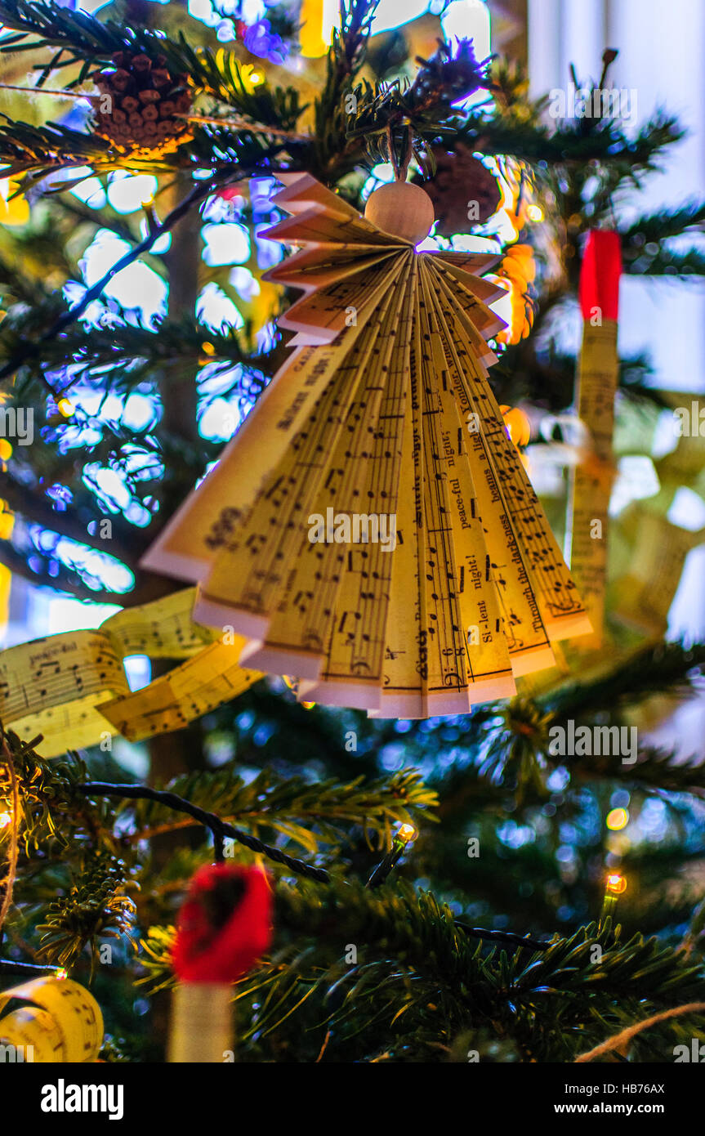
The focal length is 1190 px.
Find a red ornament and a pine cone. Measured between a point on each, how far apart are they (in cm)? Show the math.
Red ornament: pixel (223, 923), depth ≈ 24.4 cm
Pine cone: pixel (142, 105), depth ≈ 31.8 cm
Gap across the image ≈ 19.9 cm
Depth gap = 31.8 − 24.4 = 7.4 cm
Distance = √(gap across the image² + depth gap²) = √(19.9² + 7.4²) = 21.2 cm
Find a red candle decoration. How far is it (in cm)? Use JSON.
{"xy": [597, 424], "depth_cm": 39.1}
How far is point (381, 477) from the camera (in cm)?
26.9
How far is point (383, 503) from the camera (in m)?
0.269
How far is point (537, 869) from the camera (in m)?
0.494
